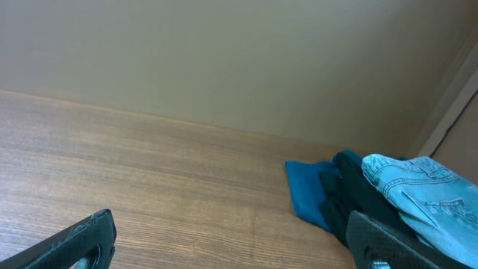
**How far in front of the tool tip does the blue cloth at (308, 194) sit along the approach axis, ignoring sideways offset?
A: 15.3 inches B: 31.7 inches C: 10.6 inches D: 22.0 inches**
C: 10.6 inches

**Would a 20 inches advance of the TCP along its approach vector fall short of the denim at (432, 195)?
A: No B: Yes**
A: No

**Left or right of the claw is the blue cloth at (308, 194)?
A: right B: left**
A: right

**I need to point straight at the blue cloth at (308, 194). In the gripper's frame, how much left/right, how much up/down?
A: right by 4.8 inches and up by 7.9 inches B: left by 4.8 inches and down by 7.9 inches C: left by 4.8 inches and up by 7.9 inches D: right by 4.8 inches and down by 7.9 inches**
D: right by 4.8 inches and down by 7.9 inches

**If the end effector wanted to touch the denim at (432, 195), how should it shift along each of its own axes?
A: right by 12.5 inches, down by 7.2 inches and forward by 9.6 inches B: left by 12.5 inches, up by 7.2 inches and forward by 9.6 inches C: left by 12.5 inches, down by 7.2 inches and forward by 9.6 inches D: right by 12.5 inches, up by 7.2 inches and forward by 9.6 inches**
A: right by 12.5 inches, down by 7.2 inches and forward by 9.6 inches

